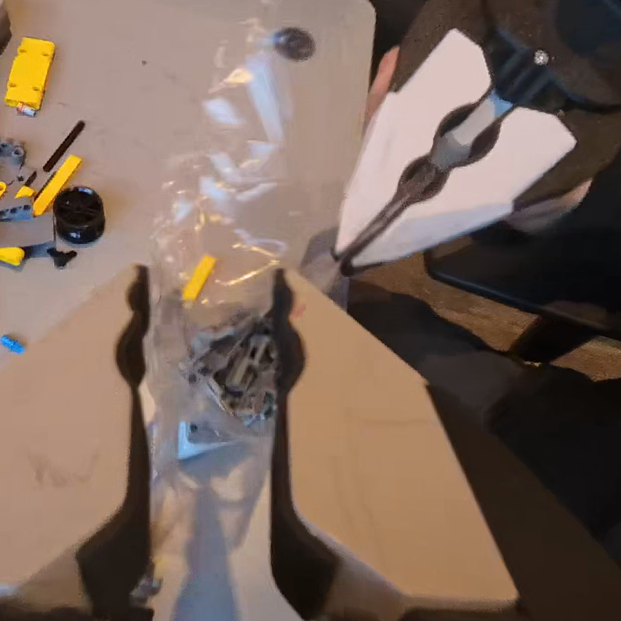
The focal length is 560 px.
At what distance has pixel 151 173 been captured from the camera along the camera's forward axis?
1.206 feet

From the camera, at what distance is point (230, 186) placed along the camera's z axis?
0.384 meters

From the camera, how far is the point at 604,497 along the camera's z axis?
1.102 feet

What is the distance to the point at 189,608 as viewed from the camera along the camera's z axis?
0.896ft

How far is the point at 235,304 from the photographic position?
0.523 feet

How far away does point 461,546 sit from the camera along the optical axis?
0.072m

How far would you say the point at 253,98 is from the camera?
452mm

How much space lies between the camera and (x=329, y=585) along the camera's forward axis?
0.229ft
